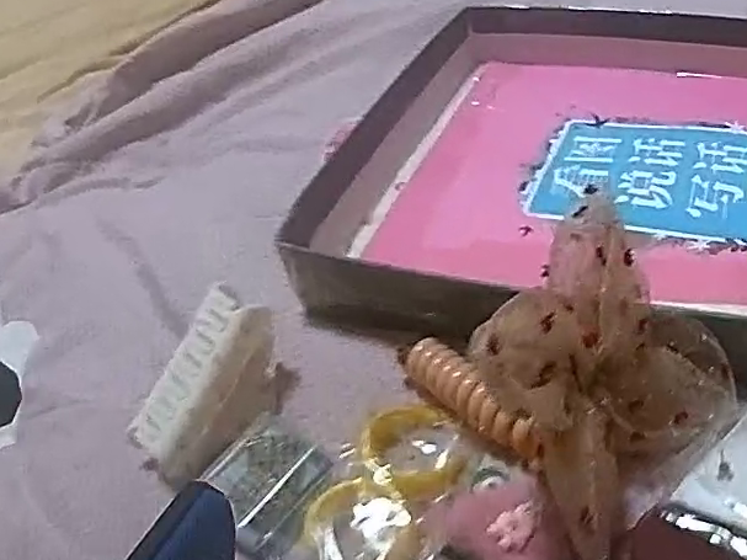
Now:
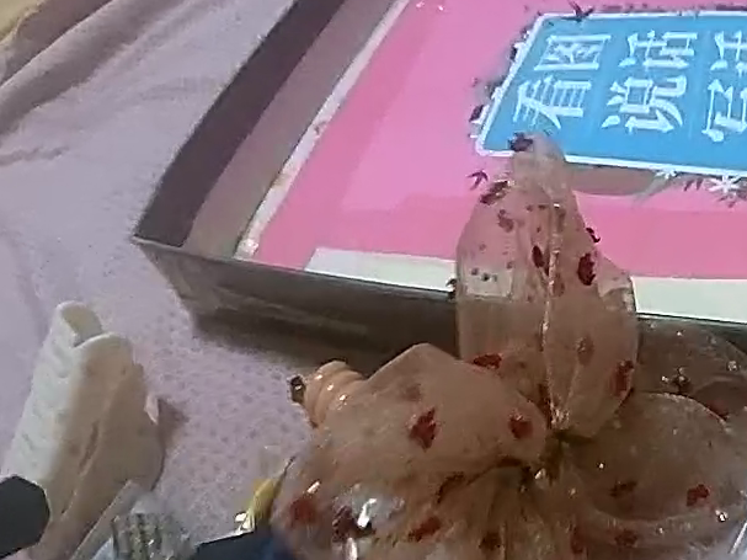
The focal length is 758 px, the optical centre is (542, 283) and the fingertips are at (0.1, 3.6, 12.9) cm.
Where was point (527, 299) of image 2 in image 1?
[588, 279]
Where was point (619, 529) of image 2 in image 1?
[632, 432]
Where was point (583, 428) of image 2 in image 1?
[615, 356]
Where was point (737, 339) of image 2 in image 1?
[709, 322]
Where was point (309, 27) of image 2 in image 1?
[396, 109]
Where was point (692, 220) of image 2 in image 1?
[677, 266]
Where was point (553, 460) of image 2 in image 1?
[593, 385]
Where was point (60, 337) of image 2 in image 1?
[217, 305]
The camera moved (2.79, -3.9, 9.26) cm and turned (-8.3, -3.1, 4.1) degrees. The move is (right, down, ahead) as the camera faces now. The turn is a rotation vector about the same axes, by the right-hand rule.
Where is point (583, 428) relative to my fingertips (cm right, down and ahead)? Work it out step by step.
Same point in image 1: (615, 356)
Lens distortion: small
Corrected for the turn = (615, 356) rotated by (8.3, 3.1, -4.1) degrees = (658, 239)
Parallax in y = 239 − 428 = -189 px
Pixels from centre = 239 − 283 = -44 px
Depth = (focal length × move down − pixels from centre × move ahead) ÷ parallax = (758 × (-3.9) − (-44) × 9.26) ÷ (-189) = (-2956.2 − (-407.44)) ÷ (-189) = -2548.76 ÷ (-189) = 13.5 cm
Right of the camera = (x − centre x) × depth ÷ focal length = (583 − 542) × 13.5 ÷ 758 = 0.7 cm
Down from the camera = (y − centre y) × depth ÷ focal length = (428 − 283) × 13.5 ÷ 758 = 2.6 cm
From the fingertips = (right, down, depth) − fingertips = (0.7, 2.6, 13.5) − (0.1, 3.6, 12.9) = (0.6, -1.0, 0.6) cm
Between the fingers? maybe
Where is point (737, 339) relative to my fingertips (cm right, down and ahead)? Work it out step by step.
Same point in image 1: (709, 322)
Lens distortion: small
Corrected for the turn = (709, 322) rotated by (8.3, 3.1, -4.1) degrees = (752, 198)
Parallax in y = 198 − 339 = -141 px
Pixels from centre = 198 − 283 = -85 px
Depth = (focal length × move down − pixels from centre × move ahead) ÷ parallax = (758 × (-3.9) − (-85) × 9.26) ÷ (-141) = (-2956.2 − (-787.1)) ÷ (-141) = -2169.1 ÷ (-141) = 15.4 cm
Right of the camera ≈ 4.1 cm
Down from the camera ≈ 1.2 cm
From the fingertips = (right, down, depth) − fingertips = (4.1, 1.2, 15.4) − (0.1, 3.6, 12.9) = (4.0, -2.4, 2.5) cm
Between the fingers? no
